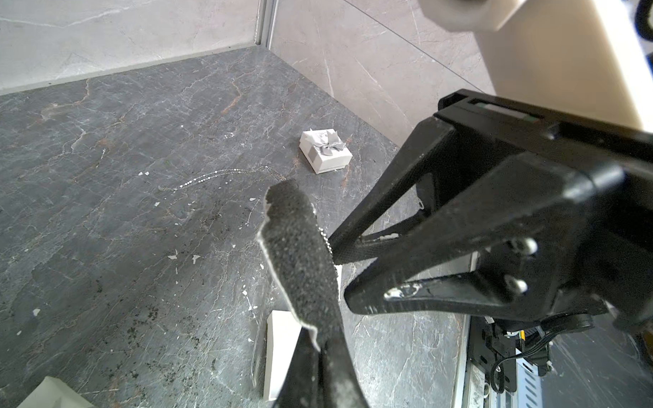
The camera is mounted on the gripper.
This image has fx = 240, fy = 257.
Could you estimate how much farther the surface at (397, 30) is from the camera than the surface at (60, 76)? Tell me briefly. About 6.7 inches further away.
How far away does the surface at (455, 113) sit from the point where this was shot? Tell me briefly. Maybe 4.0 inches.
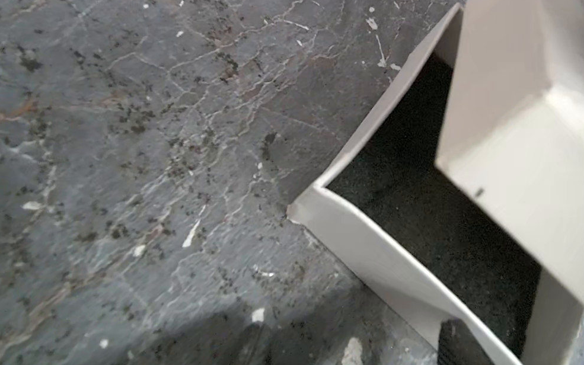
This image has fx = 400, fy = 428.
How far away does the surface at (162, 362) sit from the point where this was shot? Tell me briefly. Maybe 4.0 inches.
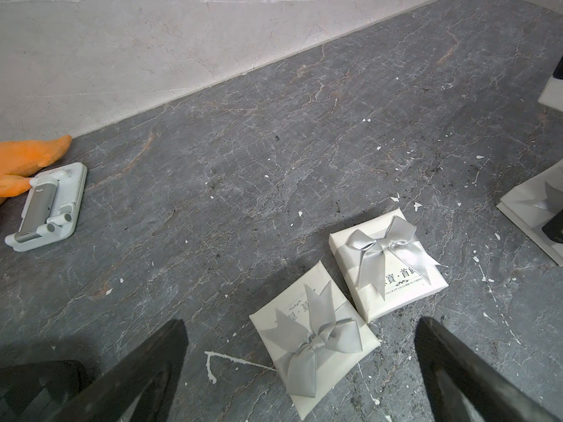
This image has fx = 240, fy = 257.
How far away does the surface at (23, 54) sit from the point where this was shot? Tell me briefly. Maybe 13.3 inches.
